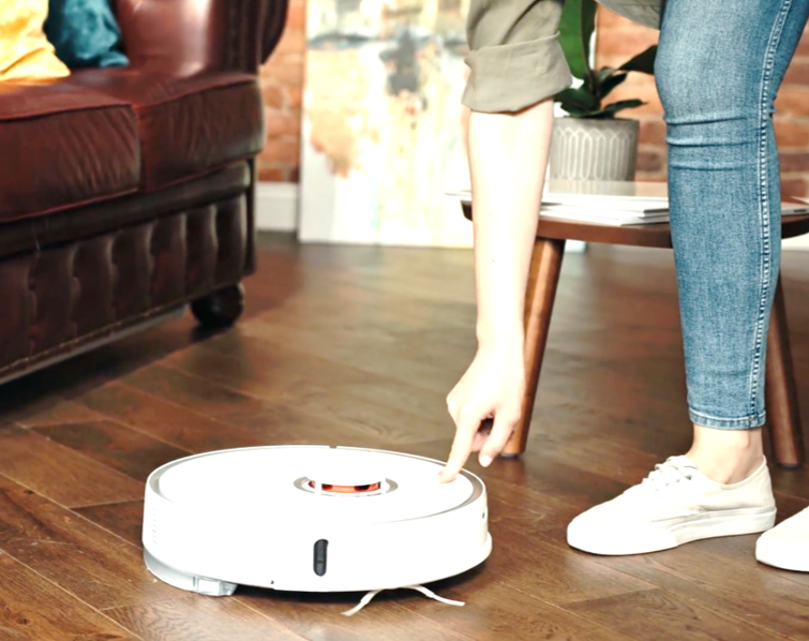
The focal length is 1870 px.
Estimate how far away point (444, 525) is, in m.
1.95
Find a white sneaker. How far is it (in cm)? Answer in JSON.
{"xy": [675, 510], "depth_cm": 214.2}
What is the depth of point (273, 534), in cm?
191.0
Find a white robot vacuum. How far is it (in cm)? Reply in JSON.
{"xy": [310, 522], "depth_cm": 190.5}
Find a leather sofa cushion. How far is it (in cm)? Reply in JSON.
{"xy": [185, 119], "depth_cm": 300.6}
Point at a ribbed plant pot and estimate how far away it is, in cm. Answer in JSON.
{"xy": [594, 149], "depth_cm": 274.4}
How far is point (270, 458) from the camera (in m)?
2.12
